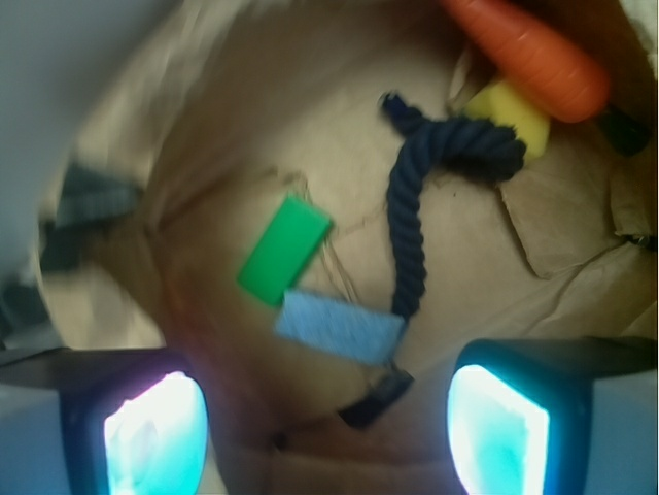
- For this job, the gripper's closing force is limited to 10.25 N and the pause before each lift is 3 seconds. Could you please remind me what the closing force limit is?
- 10.25 N
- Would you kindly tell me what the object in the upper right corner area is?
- An orange carrot, likely a toy.
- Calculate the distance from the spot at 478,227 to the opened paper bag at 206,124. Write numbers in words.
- One hundred sixty-four millimetres.
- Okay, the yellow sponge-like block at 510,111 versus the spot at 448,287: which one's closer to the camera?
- The yellow sponge-like block at 510,111.
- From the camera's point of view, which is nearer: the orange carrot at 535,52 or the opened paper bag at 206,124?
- The orange carrot.
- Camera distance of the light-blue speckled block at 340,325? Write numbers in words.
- One hundred seventy millimetres.
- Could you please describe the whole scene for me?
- The camera looks down into what appears to be an opened brown paper bag holding a few colourful items, including a toy-like carrot, a dark twisted rope and some blocks. Two gripper fingers with brightly lit, bluish-white tips come in at the bottom corners.
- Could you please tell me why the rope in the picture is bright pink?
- It isn't pink; it's dark navy.
